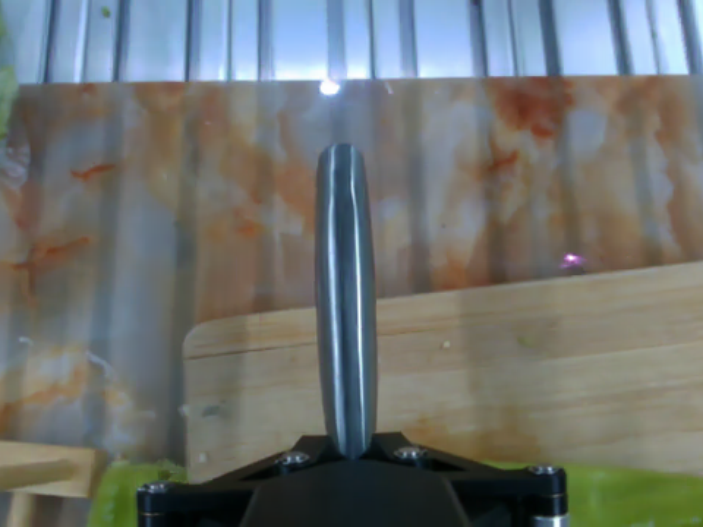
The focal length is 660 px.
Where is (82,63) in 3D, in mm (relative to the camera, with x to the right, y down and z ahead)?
(-151, -112, 376)

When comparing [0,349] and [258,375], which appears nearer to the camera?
[258,375]

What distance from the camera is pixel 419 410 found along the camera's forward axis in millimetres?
306

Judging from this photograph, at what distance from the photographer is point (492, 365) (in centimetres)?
31.2

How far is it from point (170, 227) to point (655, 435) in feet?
0.847

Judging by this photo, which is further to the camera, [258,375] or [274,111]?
[274,111]

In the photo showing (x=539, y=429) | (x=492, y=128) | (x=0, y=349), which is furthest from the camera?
(x=492, y=128)

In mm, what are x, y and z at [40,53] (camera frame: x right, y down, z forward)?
(-175, -118, 377)

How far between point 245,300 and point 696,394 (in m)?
0.221

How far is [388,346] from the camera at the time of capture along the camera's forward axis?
314 mm

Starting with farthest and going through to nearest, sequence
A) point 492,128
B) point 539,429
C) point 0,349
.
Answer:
1. point 492,128
2. point 0,349
3. point 539,429

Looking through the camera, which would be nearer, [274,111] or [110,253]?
[110,253]

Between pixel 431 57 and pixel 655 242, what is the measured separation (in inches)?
6.21

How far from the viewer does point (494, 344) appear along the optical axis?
314 mm

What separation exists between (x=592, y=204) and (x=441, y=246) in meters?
0.084

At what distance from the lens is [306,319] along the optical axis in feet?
1.040

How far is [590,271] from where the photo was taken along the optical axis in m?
0.341

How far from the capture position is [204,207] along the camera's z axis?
351 millimetres

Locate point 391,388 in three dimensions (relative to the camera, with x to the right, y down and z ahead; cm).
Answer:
(1.9, 5.9, 30.8)

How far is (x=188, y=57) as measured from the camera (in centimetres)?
37.6

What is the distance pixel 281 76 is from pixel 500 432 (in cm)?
22.3

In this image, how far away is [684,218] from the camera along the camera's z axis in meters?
0.349

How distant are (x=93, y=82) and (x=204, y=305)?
0.470 feet
